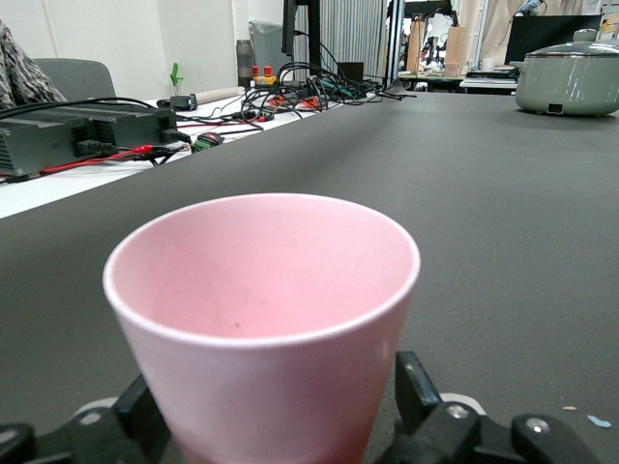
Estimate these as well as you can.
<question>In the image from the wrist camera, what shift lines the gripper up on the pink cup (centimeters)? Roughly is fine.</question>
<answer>left: 1 centimeter, up: 4 centimeters</answer>
